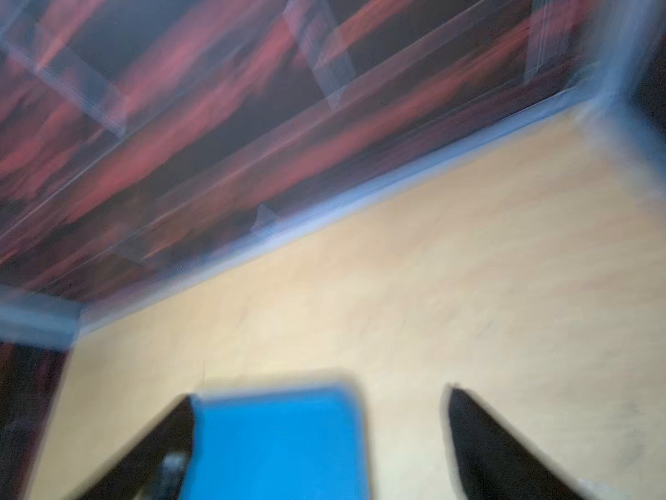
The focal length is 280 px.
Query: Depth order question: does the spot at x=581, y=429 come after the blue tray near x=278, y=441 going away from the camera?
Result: No
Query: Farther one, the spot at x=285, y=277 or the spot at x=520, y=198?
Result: spot at x=285, y=277
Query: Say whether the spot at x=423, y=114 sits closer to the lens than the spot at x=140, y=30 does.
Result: No
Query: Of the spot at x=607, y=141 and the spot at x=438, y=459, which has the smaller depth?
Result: spot at x=438, y=459
